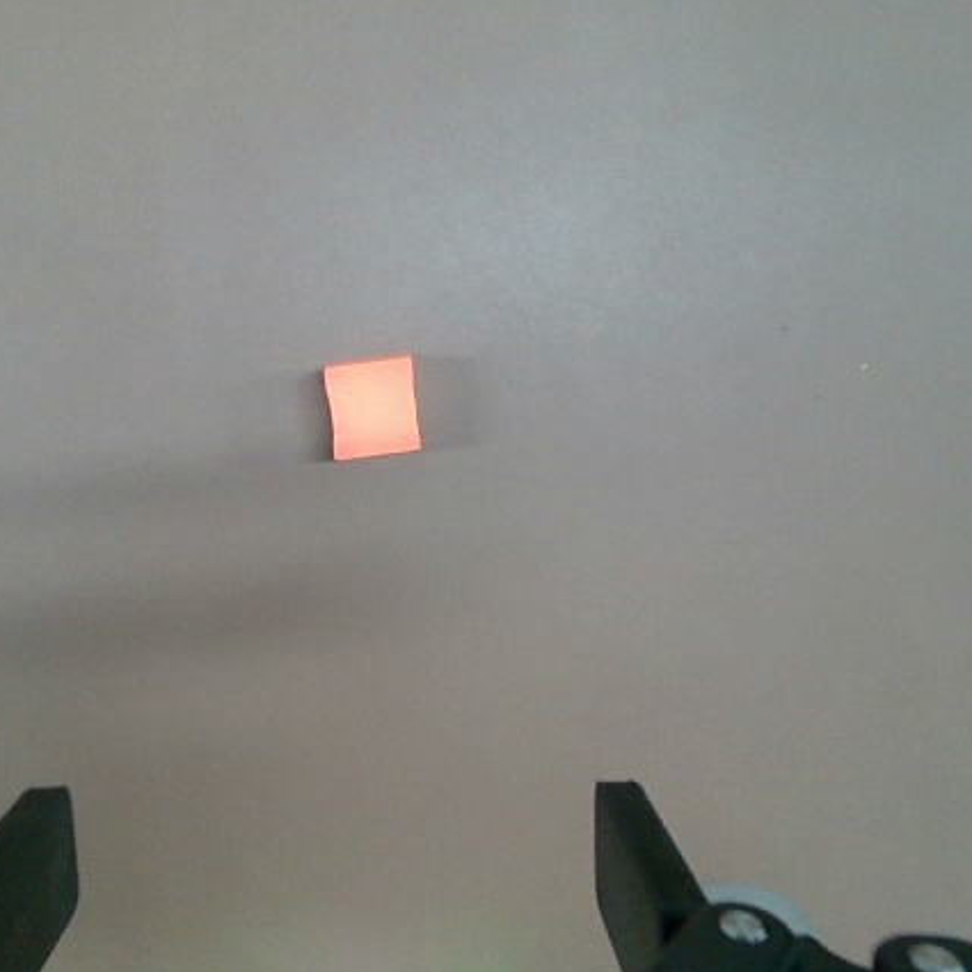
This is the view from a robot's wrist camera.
(1) How far forward, along the gripper's axis, is the orange block from the tips of the jaws? (in inches)
Solution: 17.5 inches
